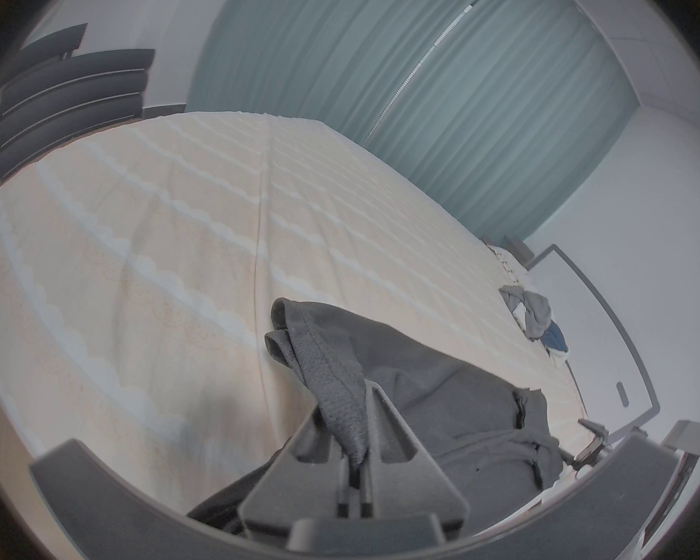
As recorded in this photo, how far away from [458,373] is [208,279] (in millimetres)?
268

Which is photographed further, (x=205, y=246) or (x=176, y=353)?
(x=205, y=246)

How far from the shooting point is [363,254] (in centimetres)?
28.2

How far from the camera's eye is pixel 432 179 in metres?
1.402

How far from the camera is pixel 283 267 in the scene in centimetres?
18.6

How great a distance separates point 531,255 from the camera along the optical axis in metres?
1.392

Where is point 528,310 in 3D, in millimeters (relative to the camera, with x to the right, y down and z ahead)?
(626, 108, 564)

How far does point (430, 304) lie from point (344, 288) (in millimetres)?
154

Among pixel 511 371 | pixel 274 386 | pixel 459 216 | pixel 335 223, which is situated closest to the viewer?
pixel 274 386

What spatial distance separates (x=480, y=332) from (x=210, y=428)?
0.422 metres

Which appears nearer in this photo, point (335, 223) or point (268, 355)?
point (268, 355)

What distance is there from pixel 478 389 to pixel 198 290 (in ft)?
1.019

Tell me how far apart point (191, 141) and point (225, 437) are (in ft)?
1.273

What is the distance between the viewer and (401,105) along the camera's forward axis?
110.0 centimetres

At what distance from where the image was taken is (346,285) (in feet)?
0.723

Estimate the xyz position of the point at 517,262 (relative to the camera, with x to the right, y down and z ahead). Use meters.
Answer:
(1.235, -0.132, 1.231)

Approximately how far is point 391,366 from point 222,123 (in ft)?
1.778

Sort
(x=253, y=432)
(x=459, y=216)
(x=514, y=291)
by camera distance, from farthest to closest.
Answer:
1. (x=459, y=216)
2. (x=514, y=291)
3. (x=253, y=432)

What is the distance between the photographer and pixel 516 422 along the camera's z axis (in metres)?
0.201

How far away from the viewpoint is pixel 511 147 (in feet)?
3.610

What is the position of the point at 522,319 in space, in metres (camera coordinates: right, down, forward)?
(0.591, 0.136, 0.557)

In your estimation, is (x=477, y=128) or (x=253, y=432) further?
(x=477, y=128)

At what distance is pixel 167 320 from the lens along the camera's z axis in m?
0.102
